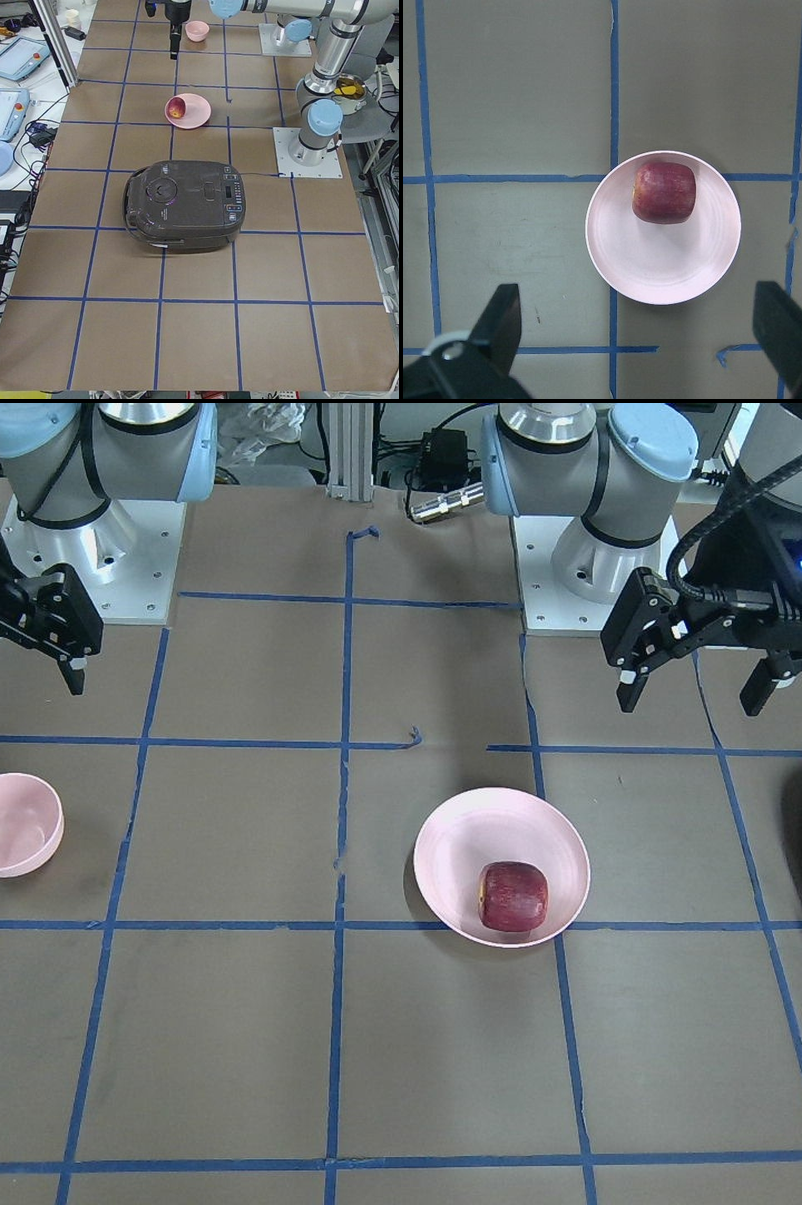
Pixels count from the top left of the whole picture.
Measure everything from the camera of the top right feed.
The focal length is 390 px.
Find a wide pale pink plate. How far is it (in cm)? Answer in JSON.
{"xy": [661, 266], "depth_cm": 52.1}
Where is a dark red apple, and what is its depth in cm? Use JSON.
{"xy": [665, 193], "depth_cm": 43.2}
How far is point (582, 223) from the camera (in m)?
0.517
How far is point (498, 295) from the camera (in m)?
0.132
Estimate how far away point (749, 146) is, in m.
0.509
